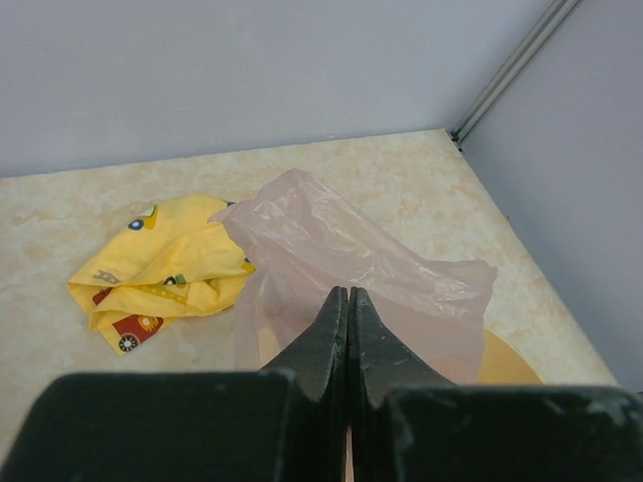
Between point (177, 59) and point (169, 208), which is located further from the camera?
point (169, 208)

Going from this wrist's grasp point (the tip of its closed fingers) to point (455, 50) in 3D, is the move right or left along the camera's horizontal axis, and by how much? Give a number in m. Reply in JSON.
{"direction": "right", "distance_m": 0.225}

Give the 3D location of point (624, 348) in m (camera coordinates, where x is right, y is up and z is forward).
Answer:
(0.568, -0.203, 0.772)

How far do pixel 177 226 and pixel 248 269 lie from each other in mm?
109

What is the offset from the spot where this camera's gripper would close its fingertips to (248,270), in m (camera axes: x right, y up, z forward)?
(-0.100, -0.018, 0.405)

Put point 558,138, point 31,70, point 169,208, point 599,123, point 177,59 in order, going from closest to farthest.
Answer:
point 31,70, point 177,59, point 169,208, point 599,123, point 558,138

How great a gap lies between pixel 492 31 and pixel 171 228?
24.62 inches

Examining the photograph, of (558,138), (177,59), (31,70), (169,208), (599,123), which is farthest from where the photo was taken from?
(558,138)

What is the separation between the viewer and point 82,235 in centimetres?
56.2

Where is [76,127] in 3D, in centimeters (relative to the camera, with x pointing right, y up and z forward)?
(-30.5, 14.2, 55.8)

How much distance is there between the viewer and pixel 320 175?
0.752 meters

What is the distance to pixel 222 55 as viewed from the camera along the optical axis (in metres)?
0.556

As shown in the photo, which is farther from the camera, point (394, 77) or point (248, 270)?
point (394, 77)

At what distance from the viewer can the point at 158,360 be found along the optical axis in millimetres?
513

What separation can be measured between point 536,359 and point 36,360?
0.698 meters

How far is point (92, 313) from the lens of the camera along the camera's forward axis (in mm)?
509

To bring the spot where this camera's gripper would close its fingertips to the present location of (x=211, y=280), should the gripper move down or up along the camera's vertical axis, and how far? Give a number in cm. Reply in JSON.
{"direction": "down", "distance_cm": 3.2}

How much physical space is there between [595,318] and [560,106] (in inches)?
16.33

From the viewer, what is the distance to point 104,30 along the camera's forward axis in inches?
18.49

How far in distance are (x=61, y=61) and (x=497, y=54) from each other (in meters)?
0.713

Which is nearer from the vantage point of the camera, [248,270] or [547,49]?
[248,270]

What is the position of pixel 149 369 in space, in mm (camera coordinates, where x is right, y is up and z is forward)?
(-196, -146, 506)

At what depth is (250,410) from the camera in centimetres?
3.2

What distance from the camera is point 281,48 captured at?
1.921 feet

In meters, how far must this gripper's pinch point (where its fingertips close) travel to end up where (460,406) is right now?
0.118

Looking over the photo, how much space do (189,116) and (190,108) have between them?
0.016m

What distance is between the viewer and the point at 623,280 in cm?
75.0
